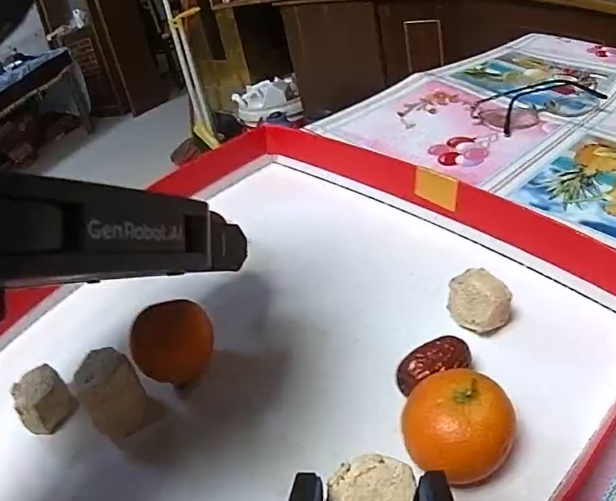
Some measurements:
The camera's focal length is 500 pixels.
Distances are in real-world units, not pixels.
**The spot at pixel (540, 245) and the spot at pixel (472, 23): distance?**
126.3 centimetres

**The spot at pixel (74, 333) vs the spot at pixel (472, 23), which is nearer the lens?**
the spot at pixel (74, 333)

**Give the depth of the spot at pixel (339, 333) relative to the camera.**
19.5 centimetres

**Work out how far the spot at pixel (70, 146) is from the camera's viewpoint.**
333.9 centimetres

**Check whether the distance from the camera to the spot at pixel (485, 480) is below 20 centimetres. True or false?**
true

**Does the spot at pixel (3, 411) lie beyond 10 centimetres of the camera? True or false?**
true

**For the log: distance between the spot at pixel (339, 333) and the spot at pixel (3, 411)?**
16.4 centimetres

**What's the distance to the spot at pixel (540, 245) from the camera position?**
20.2 centimetres

